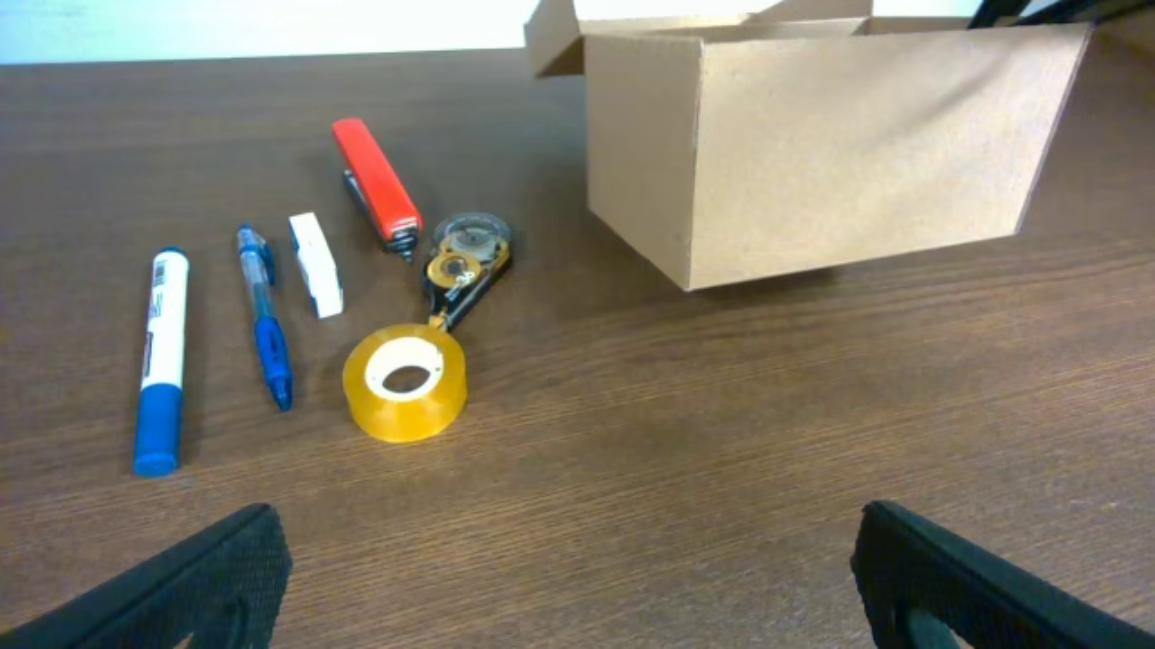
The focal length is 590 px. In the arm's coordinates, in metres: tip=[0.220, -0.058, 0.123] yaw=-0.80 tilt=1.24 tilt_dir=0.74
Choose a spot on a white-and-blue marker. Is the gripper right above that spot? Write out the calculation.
White-and-blue marker: at (157, 415)
Going straight down, the gripper lands: below the image
Gap right in the image ≈ -0.163 m
Gap up in the image ≈ 0.099 m
Image right, in the arm's axes = (cos(yaw), sin(yaw)) = (cos(-0.80), sin(-0.80)) = (0.697, -0.717)
Image up, in the arm's axes = (-sin(yaw), cos(yaw)) = (0.717, 0.697)
Move = gap right × image right + gap up × image up = -0.163 × (0.697, -0.717) + 0.099 × (0.717, 0.697) = (-0.043, 0.186) m
Goal = tip + move = (0.220, -0.058) + (-0.043, 0.186) = (0.177, 0.128) m
Length of the move = √((-0.043)² + 0.186²) = 0.191 m
Lined up (within 0.02 m)? 0.191 ≥ 0.02, so no
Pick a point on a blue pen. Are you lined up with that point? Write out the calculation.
Blue pen: at (249, 244)
Going straight down, the gripper lands: below the image
Gap right in the image ≈ -0.173 m
Gap up in the image ≈ 0.217 m
Image right, in the arm's axes = (cos(yaw), sin(yaw)) = (cos(-0.80), sin(-0.80)) = (0.697, -0.717)
Image up, in the arm's axes = (-sin(yaw), cos(yaw)) = (0.717, 0.697)
Move = gap right × image right + gap up × image up = -0.173 × (0.697, -0.717) + 0.217 × (0.717, 0.697) = (0.035, 0.275) m
Goal = tip + move = (0.220, -0.058) + (0.035, 0.275) = (0.255, 0.217) m
Length of the move = √(0.035² + 0.275²) = 0.277 m
Lined up (within 0.02 m)? 0.277 ≥ 0.02, so no
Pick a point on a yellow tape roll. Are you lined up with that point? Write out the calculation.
Yellow tape roll: at (403, 415)
Going straight down, the gripper lands: below the image
Gap right in the image ≈ -0.064 m
Gap up in the image ≈ 0.105 m
Image right, in the arm's axes = (cos(yaw), sin(yaw)) = (cos(-0.80), sin(-0.80)) = (0.697, -0.717)
Image up, in the arm's axes = (-sin(yaw), cos(yaw)) = (0.717, 0.697)
Move = gap right × image right + gap up × image up = -0.064 × (0.697, -0.717) + 0.105 × (0.717, 0.697) = (0.031, 0.119) m
Goal = tip + move = (0.220, -0.058) + (0.031, 0.119) = (0.251, 0.061) m
Length of the move = √(0.031² + 0.119²) = 0.123 m
Lined up (within 0.02 m)? 0.123 ≥ 0.02, so no
